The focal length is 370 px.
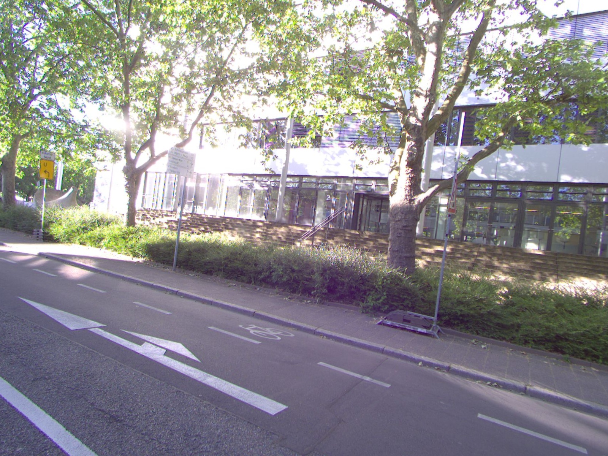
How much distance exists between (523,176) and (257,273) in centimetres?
1490

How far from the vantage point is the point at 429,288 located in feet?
28.2

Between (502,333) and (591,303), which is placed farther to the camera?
(591,303)

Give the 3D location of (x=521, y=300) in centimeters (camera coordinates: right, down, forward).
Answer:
(442, 143, 784)

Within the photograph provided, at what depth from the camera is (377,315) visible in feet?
26.8

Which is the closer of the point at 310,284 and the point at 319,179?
the point at 310,284

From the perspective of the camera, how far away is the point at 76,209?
710 inches

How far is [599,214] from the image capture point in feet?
78.4

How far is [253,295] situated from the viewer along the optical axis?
29.9ft

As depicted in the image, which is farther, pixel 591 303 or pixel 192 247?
pixel 192 247

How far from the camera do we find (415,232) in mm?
8779

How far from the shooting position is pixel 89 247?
44.8 ft

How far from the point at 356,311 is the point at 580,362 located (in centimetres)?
397

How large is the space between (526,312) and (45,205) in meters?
19.3

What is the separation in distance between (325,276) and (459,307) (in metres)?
2.96

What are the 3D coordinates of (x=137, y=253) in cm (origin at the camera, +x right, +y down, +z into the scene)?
(-564, 82, 1241)

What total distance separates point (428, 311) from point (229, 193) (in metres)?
22.3

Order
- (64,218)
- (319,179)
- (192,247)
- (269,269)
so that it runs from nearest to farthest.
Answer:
(269,269) → (192,247) → (64,218) → (319,179)

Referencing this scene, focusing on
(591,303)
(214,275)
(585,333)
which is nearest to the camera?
(585,333)

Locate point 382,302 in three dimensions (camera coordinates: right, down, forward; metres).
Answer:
(1.67, 1.55, 8.13)

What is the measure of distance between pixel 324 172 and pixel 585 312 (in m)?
17.5

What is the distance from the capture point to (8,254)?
10.8m

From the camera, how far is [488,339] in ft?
23.5
